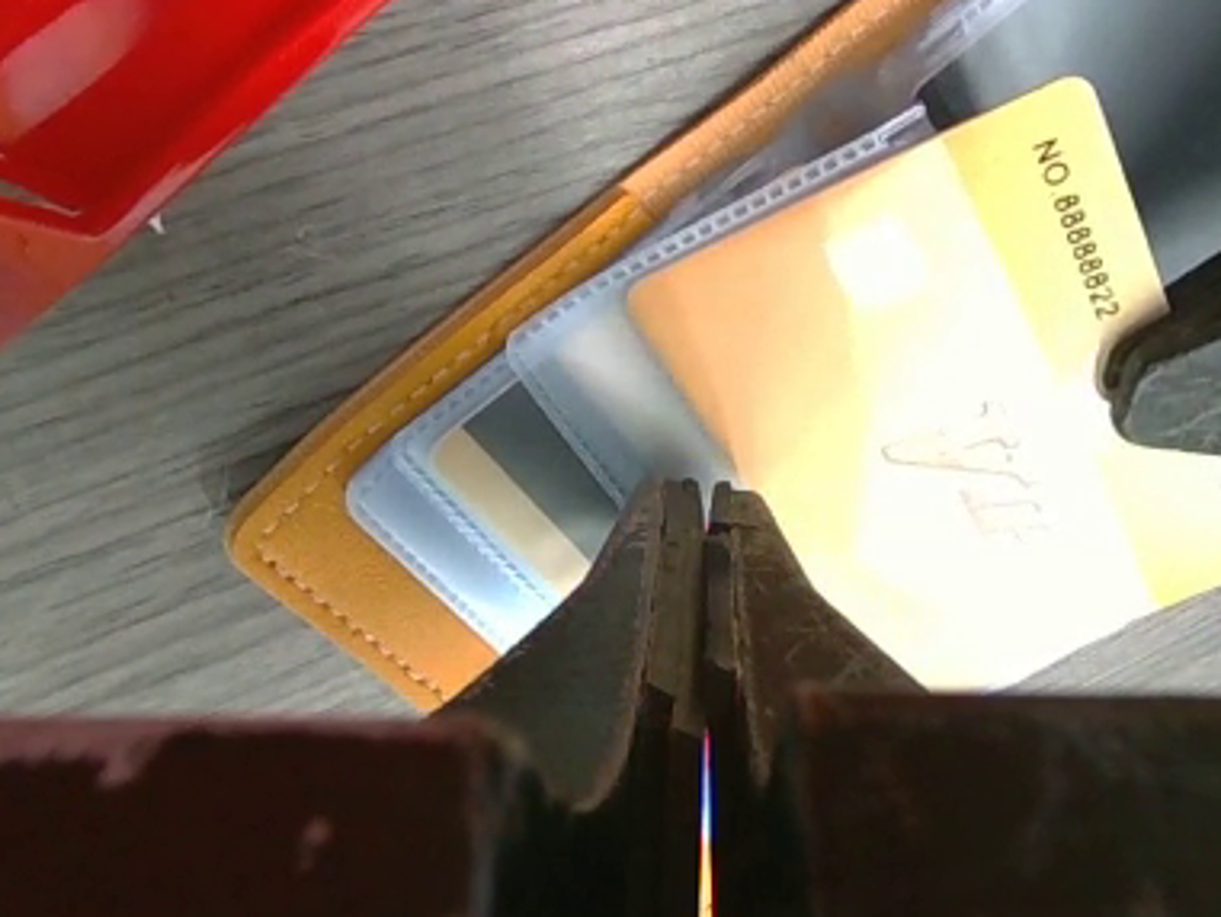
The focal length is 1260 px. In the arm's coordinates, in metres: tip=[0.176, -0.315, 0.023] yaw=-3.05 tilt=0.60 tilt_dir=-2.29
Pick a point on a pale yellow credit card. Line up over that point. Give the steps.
Pale yellow credit card: at (886, 347)
Where the gripper would land: (660, 465)
Offset right in the image ~ 0.021 m
Offset up in the image ~ 0.019 m
Image right, in the arm's axes = (cos(yaw), sin(yaw)) = (cos(-3.05), sin(-3.05)) = (-0.996, -0.091)
Image up, in the arm's axes = (-sin(yaw), cos(yaw)) = (0.091, -0.996)
Move = offset right * image right + offset up * image up = 0.021 * (-0.996, -0.091) + 0.019 * (0.091, -0.996) = (-0.019, -0.021) m
New position = tip + move = (0.176, -0.315) + (-0.019, -0.021) = (0.157, -0.336) m
Distance to move = sqrt((-0.019)**2 + (-0.021)**2) = 0.028 m
Lined up to begin with (within 0.02 m)? 0.028 >= 0.02, so no
